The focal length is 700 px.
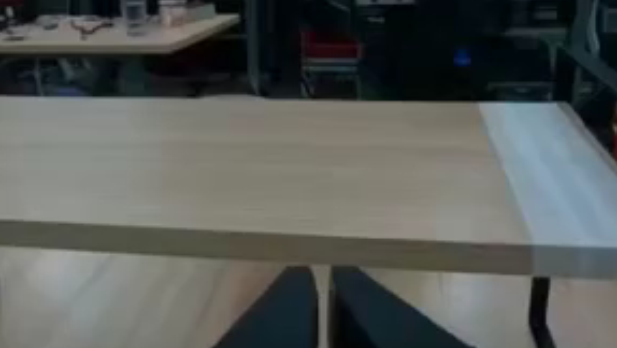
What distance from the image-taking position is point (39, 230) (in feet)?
0.87

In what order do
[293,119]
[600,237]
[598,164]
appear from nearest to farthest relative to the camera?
[600,237] < [598,164] < [293,119]

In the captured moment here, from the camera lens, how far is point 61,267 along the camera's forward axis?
53.3cm

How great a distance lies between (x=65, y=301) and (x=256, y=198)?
0.879ft

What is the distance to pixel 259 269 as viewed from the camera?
52.7 centimetres

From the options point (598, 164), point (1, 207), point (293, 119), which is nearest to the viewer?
point (1, 207)

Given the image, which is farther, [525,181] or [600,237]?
[525,181]

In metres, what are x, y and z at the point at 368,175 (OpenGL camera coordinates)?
(0.025, -0.001, -0.305)

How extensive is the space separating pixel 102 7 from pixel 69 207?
9.845 ft

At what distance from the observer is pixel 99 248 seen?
26.5cm

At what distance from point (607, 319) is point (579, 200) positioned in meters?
0.20

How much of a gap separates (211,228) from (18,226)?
79mm

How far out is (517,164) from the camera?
1.039 ft

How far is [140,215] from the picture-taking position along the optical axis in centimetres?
26.8

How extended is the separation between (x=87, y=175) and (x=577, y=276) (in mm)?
207

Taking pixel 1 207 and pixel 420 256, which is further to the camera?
pixel 1 207

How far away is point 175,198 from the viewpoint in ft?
0.93

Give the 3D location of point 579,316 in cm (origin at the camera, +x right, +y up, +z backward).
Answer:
(16.7, -8.9, -44.0)

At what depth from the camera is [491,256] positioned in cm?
24.1

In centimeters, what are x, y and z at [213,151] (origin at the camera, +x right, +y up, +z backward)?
(-4.7, 1.1, -34.2)

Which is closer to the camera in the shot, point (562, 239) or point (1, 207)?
point (562, 239)

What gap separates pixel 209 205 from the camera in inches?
10.87

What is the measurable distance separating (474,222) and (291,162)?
9.9 cm
